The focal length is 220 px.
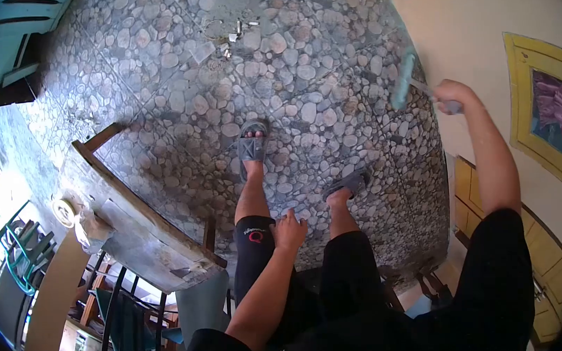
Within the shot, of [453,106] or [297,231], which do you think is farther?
[297,231]

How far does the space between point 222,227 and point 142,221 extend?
550mm

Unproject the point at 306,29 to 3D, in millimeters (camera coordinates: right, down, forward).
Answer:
(105, -590, 721)

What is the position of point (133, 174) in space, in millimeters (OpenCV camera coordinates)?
(-754, 11, 918)

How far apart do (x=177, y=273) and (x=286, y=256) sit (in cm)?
69.4

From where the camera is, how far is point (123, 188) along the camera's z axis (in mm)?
608

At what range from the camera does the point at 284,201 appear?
1.155 m

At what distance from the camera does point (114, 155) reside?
0.857 meters

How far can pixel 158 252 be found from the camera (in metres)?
0.778

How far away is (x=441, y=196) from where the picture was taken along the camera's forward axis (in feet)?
4.974

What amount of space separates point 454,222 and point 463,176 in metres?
0.832

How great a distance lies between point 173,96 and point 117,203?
1.601 feet

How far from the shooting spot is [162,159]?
915mm

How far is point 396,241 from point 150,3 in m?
2.342

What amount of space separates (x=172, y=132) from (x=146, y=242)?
0.496m

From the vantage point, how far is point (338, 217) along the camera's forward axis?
3.128ft

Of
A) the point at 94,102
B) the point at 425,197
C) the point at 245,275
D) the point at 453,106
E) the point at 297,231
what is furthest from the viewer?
the point at 425,197

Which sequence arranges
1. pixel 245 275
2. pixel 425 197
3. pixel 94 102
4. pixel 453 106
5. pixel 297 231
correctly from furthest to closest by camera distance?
pixel 425 197 > pixel 94 102 > pixel 297 231 > pixel 245 275 > pixel 453 106

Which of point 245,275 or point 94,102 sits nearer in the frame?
point 245,275

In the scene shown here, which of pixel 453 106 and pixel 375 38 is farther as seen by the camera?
pixel 375 38

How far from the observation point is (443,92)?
1.063 ft

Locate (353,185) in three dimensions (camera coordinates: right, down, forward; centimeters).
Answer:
(38.1, 5.7, 109.6)

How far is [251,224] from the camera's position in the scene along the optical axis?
57.6 cm
